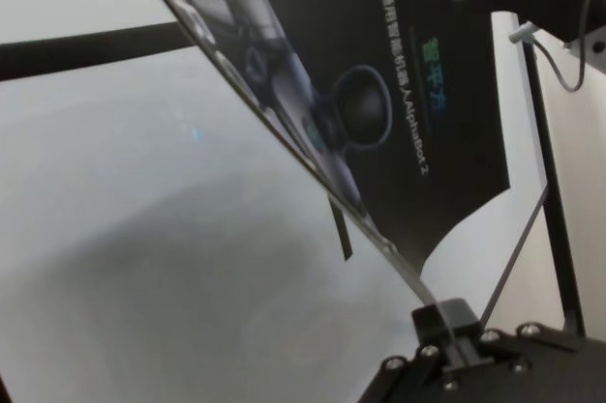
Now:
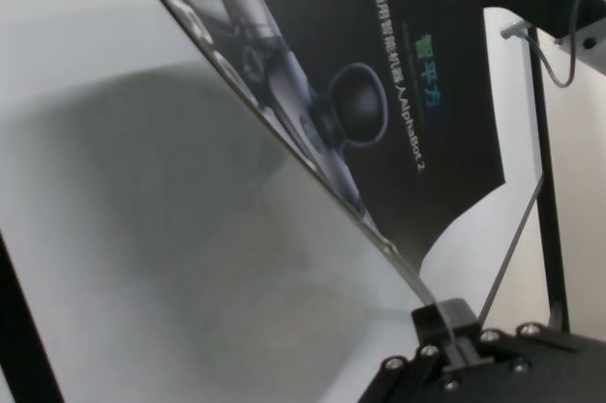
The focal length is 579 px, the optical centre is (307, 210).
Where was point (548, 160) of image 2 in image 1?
[552, 167]
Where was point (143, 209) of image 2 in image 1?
[113, 257]
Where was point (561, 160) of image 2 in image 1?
[567, 166]
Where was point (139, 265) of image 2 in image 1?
[110, 308]
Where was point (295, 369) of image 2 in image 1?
[271, 392]
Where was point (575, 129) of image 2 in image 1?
[579, 134]
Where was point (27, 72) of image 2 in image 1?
[1, 150]
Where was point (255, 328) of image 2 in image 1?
[227, 356]
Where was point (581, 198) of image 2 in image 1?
[589, 203]
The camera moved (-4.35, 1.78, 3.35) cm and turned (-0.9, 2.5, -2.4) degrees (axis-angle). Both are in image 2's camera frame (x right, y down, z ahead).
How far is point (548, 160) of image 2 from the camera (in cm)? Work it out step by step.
Match in image 1: (552, 167)
Lens distortion: small
Without the rotation = (552, 167) rotated by (0.9, -2.5, 2.4) degrees = (525, 168)
Disparity in x = 525 - 548 = -23 px
Pixels from centre = 525 - 307 = 218 px
Depth = (focal length * move right - pixels from centre * move ahead) / disparity = (579 * (-4.35) - 218 * 3.35) / (-23) = (-2518.65 - 730.3) / (-23) = -3248.95 / (-23) = 141.3 cm
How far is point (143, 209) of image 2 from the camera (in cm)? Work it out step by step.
Match in image 1: (113, 257)
Lens distortion: small
Without the rotation = (113, 257) rotated by (0.9, -2.5, 2.4) degrees = (83, 240)
Disparity in x = 83 - 143 = -60 px
Pixels from centre = 83 - 307 = -224 px
Depth = (focal length * move right - pixels from centre * move ahead) / disparity = (579 * (-4.35) - (-224) * 3.35) / (-60) = (-2518.65 - (-750.4)) / (-60) = -1768.25 / (-60) = 29.5 cm
